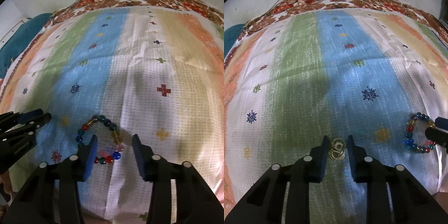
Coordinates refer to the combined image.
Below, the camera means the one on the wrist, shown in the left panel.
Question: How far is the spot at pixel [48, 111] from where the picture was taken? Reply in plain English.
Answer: The camera is 17.3 cm from the spot at pixel [48, 111].

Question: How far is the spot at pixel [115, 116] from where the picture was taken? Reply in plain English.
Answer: The camera is 13.5 cm from the spot at pixel [115, 116].

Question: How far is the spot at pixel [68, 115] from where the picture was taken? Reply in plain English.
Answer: The camera is 15.6 cm from the spot at pixel [68, 115].

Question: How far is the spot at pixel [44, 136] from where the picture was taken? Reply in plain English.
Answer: The camera is 15.4 cm from the spot at pixel [44, 136].

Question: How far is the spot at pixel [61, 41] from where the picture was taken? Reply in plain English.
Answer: The camera is 26.4 cm from the spot at pixel [61, 41].

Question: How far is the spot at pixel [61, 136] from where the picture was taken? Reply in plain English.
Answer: The camera is 14.7 cm from the spot at pixel [61, 136].

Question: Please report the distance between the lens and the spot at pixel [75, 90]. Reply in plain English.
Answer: Its depth is about 17.0 cm.

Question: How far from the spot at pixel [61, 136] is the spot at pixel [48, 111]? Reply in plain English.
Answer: My estimate is 6.3 cm.

